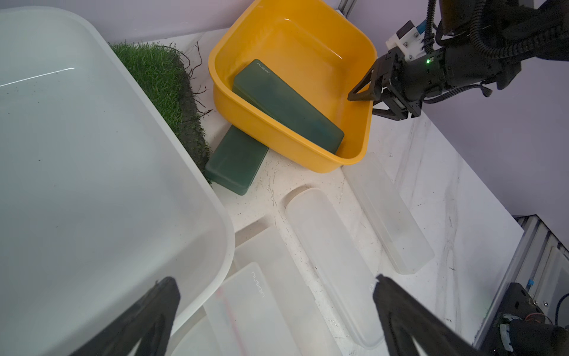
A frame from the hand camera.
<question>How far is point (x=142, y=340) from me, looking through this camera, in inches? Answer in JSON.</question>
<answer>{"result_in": 2.8}</answer>
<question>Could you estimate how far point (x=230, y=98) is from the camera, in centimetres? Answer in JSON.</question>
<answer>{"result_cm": 23.6}</answer>
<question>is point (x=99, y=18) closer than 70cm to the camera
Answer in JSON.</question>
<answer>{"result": true}</answer>
